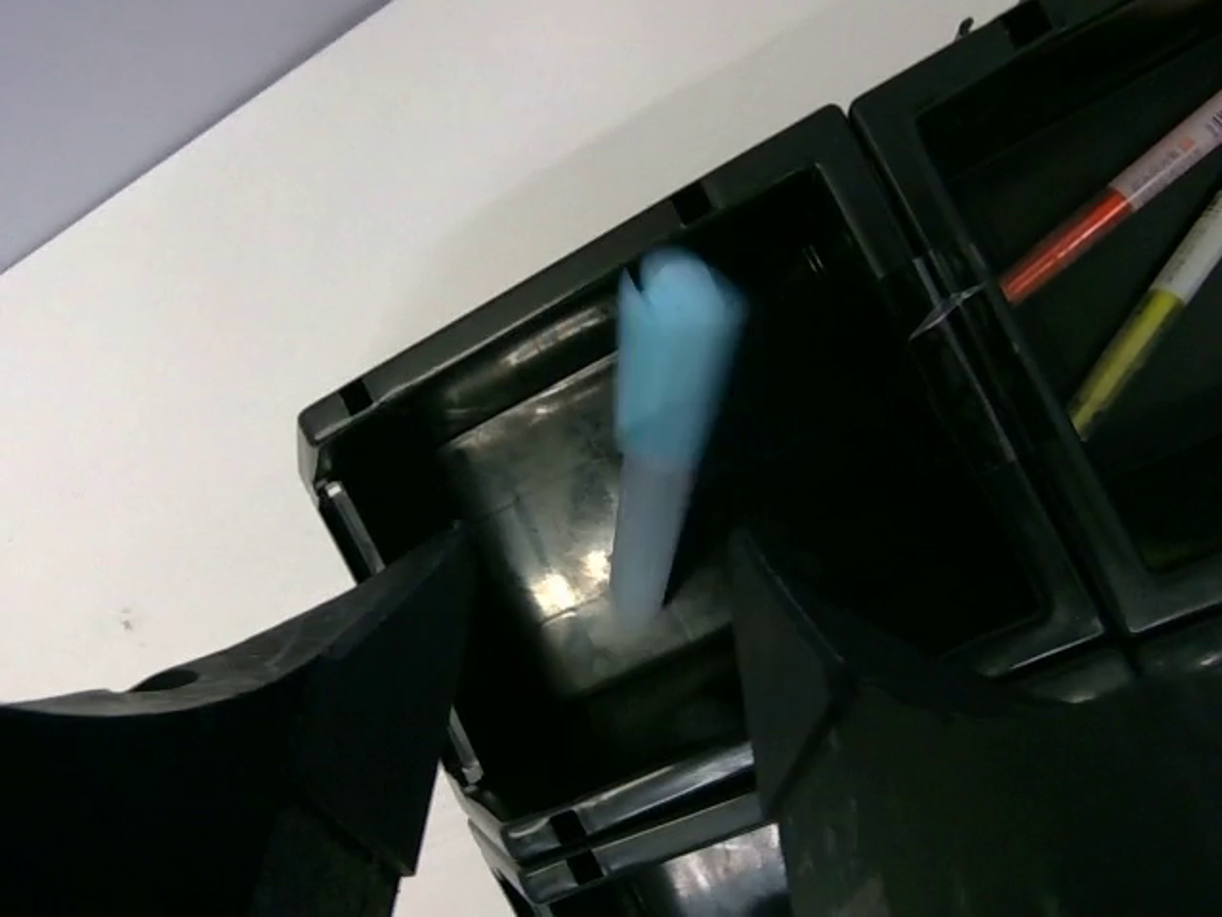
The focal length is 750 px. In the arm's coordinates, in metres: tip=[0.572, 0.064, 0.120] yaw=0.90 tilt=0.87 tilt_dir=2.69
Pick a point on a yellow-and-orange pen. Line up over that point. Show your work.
Yellow-and-orange pen: at (1104, 390)
Spot straight below the gripper: (683, 506)
Offset right in the image ≈ 0.118 m
Offset up in the image ≈ 0.035 m
Image right, in the arm's axes = (cos(yaw), sin(yaw)) = (cos(0.90), sin(0.90)) = (0.622, 0.783)
Image up, in the arm's axes = (-sin(yaw), cos(yaw)) = (-0.783, 0.622)
Move = offset right × image right + offset up × image up = 0.118 × (0.622, 0.783) + 0.035 × (-0.783, 0.622) = (0.046, 0.114) m
Target = tip + move = (0.572, 0.064) + (0.046, 0.114) = (0.618, 0.178) m
Length of the move = √(0.046² + 0.114²) = 0.123 m
Lined up before moving (within 0.02 m)? 0.123 ≥ 0.02, so no
